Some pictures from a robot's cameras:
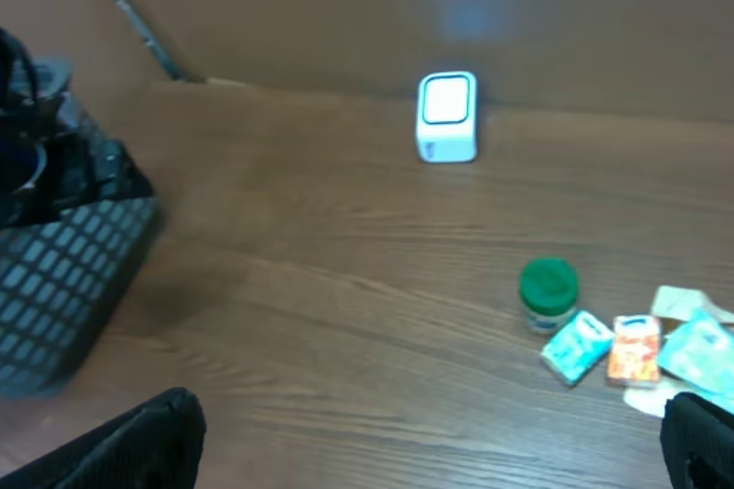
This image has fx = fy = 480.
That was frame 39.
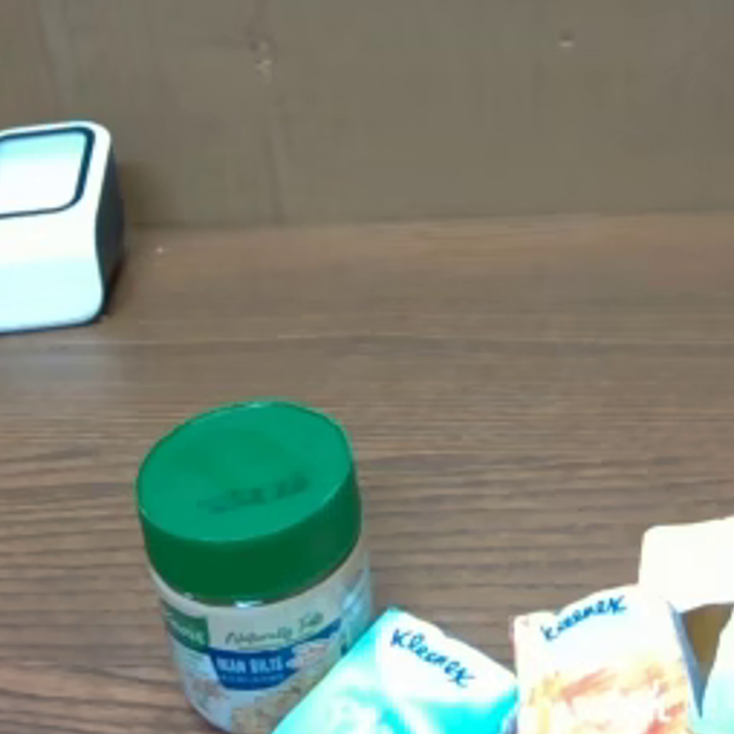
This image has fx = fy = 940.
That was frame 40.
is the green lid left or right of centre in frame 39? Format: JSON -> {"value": "right"}
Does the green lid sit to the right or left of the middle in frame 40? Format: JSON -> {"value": "left"}
